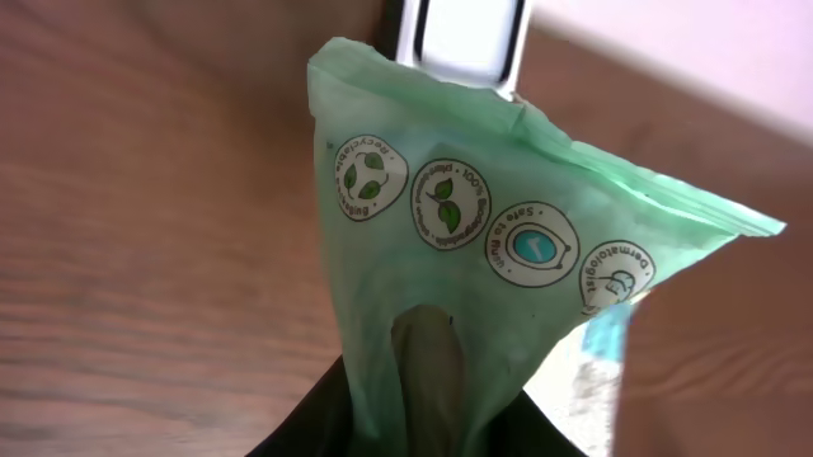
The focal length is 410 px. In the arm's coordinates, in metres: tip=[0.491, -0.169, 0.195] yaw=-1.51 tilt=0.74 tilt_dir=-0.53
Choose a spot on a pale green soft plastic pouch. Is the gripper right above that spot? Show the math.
Pale green soft plastic pouch: at (496, 255)
Going straight down, the gripper lands at: (405, 375)
Error right in the picture ≈ 0.008 m
Error up in the picture ≈ 0.027 m
Picture right, in the arm's axes = (cos(yaw), sin(yaw)) = (cos(-1.51), sin(-1.51)) = (0.061, -0.998)
Picture up, in the arm's axes = (-sin(yaw), cos(yaw)) = (0.998, 0.061)
Move = error right × picture right + error up × picture up = 0.008 × (0.061, -0.998) + 0.027 × (0.998, 0.061) = (0.027, -0.006) m
Goal = tip + move = (0.491, -0.169) + (0.027, -0.006) = (0.518, -0.175) m
Distance to move = √(0.027² + (-0.006)²) = 0.028 m
Lined up (within 0.02 m)? 0.028 ≥ 0.02, so no
